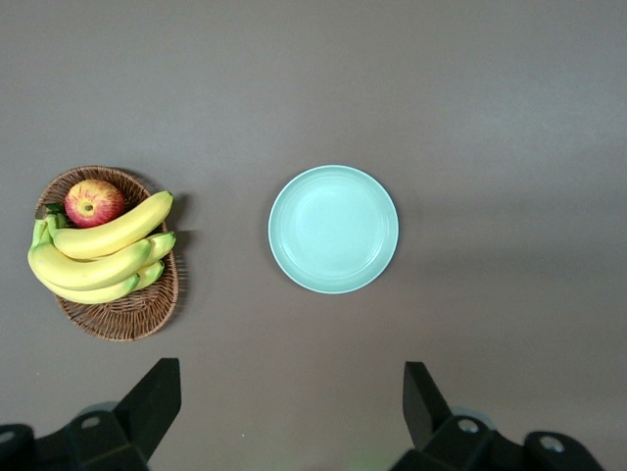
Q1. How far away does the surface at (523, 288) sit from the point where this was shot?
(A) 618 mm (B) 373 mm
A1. (A)

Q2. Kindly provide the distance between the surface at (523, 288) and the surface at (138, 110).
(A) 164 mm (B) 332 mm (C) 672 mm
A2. (C)

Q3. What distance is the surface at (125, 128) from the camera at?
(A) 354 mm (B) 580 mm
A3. (B)

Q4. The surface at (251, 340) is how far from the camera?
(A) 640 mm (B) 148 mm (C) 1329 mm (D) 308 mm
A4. (A)

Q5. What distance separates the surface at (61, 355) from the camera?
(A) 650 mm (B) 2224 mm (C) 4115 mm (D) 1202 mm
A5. (A)

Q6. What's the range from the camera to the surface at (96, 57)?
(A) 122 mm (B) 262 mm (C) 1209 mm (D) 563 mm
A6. (D)

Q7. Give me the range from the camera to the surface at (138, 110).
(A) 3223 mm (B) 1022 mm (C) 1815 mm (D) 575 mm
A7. (D)

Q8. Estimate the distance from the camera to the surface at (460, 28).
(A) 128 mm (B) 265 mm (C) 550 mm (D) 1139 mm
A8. (C)

